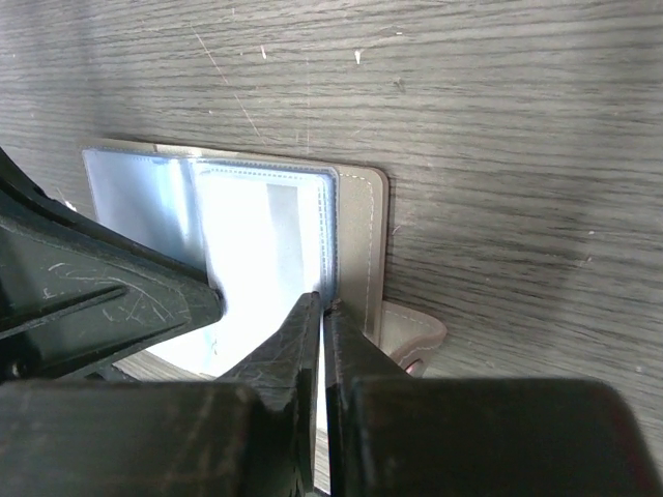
In image coordinates, the gripper lies on the following side of the whitish credit card at pixel column 260, row 232: right.
The whitish credit card at pixel column 260, row 232, when compared with the cover at pixel column 363, row 238 in the photo, sits on the left.
